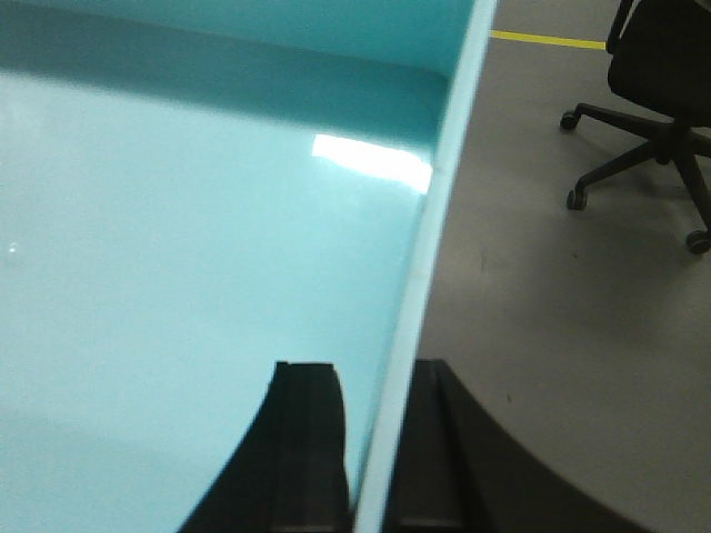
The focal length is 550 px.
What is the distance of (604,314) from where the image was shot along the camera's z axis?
1.437 meters

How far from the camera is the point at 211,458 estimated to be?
19.1 cm

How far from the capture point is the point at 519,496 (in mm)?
69

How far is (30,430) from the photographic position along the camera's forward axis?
0.635 feet

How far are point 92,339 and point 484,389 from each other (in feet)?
4.015

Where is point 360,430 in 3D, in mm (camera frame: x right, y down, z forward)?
(2, 61, 184)

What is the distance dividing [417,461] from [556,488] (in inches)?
0.84

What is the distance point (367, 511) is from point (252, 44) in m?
0.190

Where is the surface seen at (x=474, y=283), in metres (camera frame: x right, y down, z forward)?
(0.325, 0.095, 1.490)

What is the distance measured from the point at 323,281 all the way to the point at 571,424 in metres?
1.254

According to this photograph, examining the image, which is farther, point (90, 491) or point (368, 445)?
point (90, 491)

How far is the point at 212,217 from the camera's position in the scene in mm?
214

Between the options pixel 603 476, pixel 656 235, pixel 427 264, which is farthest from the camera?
pixel 656 235

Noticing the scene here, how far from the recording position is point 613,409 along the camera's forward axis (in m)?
1.303

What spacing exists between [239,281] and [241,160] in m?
0.047

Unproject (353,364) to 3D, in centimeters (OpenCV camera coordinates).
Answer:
(0.0, 4.2, 19.9)

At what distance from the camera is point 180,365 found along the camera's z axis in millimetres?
201

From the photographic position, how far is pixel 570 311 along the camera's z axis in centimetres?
143.9

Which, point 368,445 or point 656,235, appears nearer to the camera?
point 368,445

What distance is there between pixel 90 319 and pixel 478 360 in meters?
1.252

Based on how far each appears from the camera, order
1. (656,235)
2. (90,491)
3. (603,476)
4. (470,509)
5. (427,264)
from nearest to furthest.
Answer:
(470,509), (427,264), (90,491), (603,476), (656,235)

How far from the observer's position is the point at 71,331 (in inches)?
8.00

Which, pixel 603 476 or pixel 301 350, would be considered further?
pixel 603 476
